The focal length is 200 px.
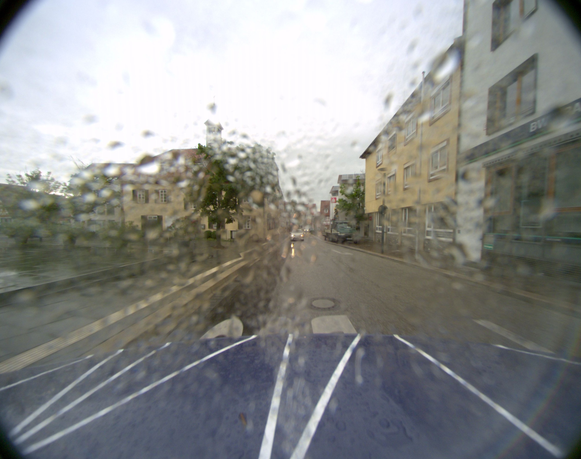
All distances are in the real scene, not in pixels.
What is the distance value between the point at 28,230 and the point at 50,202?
7622 millimetres

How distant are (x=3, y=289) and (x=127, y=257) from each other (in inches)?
278

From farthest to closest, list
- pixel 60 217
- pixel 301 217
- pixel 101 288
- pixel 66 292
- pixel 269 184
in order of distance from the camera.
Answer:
1. pixel 301 217
2. pixel 60 217
3. pixel 269 184
4. pixel 101 288
5. pixel 66 292

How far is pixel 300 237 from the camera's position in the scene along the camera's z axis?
86.7ft

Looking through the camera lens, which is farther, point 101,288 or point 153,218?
point 153,218

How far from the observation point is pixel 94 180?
29066 millimetres

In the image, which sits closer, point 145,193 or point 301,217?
point 145,193

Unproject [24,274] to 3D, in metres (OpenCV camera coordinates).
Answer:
(-7.66, 1.23, 5.86)

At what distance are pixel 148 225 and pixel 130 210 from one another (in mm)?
2715

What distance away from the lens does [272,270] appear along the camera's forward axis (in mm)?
8370

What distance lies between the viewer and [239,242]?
70.3ft

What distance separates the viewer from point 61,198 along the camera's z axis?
70.0ft

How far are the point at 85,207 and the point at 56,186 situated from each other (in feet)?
30.8

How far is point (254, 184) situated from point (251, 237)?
1078 cm

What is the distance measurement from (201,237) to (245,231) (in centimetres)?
467

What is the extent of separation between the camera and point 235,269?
7.91 m

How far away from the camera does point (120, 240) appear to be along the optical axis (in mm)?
11016

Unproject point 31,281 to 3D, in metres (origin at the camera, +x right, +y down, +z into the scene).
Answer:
(-6.59, 1.25, 5.16)

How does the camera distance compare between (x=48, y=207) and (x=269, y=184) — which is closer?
(x=269, y=184)

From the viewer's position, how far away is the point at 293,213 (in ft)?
236

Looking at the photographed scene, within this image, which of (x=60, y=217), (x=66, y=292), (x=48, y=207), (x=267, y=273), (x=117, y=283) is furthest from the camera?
(x=60, y=217)

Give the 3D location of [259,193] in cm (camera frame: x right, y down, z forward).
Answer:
(-213, -252, 1332)

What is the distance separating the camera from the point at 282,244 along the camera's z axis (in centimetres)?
2128
